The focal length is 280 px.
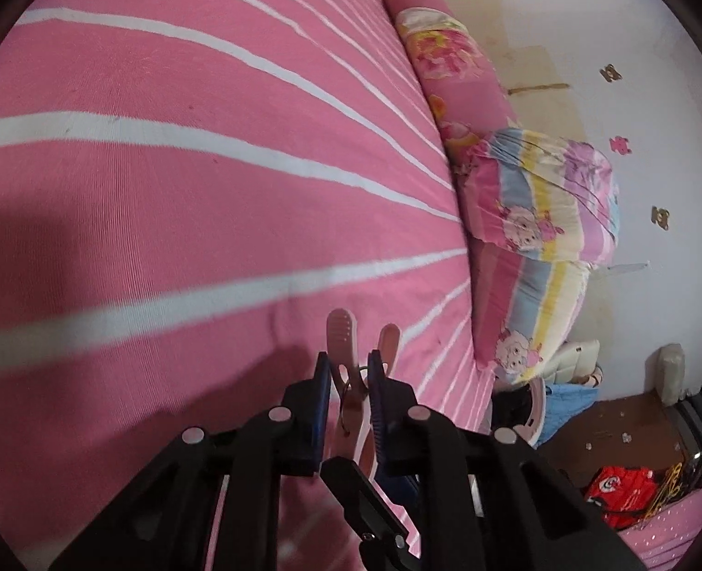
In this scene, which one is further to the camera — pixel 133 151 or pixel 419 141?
pixel 419 141

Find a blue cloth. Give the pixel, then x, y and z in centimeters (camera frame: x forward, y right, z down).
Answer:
(567, 404), at (99.7, 106.8, 57.8)

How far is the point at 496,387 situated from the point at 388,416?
1.21m

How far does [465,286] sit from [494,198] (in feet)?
0.61

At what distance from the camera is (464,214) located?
0.59 metres

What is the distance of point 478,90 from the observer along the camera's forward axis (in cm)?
49.2

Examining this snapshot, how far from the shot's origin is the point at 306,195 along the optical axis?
0.495 ft

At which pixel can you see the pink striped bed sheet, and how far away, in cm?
[167, 197], 8.2 cm

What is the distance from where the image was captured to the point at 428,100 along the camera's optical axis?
0.53m

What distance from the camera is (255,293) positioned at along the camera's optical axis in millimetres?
115

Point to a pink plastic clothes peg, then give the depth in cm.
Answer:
(343, 332), 11.5 cm

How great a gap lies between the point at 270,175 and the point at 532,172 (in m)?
0.52

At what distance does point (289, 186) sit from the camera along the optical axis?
5.51 inches

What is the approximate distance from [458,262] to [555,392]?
1.00 meters

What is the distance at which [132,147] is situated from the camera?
6.8 cm

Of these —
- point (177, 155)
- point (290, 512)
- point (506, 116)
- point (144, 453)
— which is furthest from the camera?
point (506, 116)

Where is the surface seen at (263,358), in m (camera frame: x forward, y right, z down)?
(0.114, -0.037, 0.031)

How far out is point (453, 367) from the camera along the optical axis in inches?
15.96

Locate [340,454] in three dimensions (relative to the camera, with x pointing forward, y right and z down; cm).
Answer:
(10.6, -0.4, 7.2)

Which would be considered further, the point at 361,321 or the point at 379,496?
the point at 361,321

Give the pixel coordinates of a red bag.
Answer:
[620, 489]
